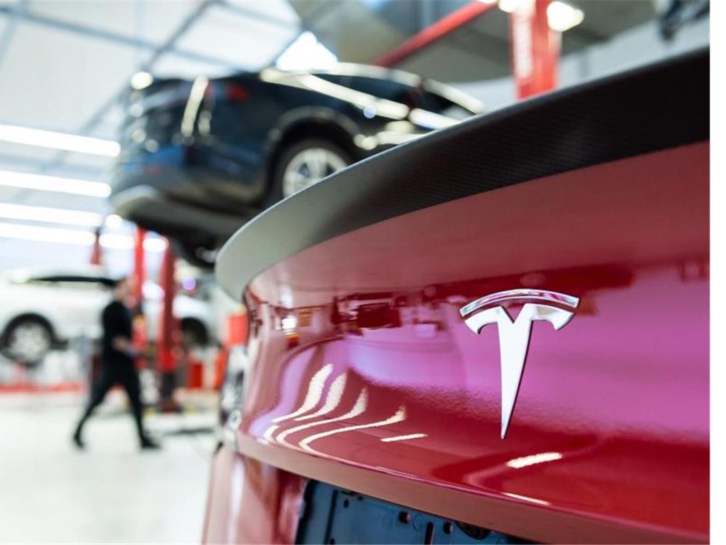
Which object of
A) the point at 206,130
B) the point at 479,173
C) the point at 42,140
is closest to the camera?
the point at 479,173

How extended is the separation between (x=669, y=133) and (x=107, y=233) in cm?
1790

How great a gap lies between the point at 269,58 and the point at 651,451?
8001mm

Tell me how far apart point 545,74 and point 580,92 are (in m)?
5.11

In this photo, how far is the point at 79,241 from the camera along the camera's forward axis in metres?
19.1

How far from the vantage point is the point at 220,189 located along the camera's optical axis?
140 inches

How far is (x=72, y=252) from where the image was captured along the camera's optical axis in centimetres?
1986

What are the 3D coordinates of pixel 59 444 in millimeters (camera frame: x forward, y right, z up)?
(4793, -2341, -1331)

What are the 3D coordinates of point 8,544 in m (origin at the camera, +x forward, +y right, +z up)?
(2.44, -1.39, -1.07)

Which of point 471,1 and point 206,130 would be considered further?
point 471,1

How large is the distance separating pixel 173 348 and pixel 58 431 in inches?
64.6

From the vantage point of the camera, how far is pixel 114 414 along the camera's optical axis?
6729 millimetres

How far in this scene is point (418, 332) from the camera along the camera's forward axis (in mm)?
625

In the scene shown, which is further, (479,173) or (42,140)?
(42,140)

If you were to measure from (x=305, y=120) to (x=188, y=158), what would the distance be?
761 millimetres

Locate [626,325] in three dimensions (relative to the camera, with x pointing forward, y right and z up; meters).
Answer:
(0.46, 0.19, -0.04)

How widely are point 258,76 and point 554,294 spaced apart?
11.6 ft

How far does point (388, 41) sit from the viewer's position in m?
8.66

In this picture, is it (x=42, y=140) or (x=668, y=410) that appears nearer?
(x=668, y=410)

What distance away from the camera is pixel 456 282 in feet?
1.93

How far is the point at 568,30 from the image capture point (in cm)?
740

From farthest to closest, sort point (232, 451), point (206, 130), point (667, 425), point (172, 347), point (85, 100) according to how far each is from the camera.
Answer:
point (85, 100)
point (172, 347)
point (206, 130)
point (232, 451)
point (667, 425)

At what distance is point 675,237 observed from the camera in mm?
451
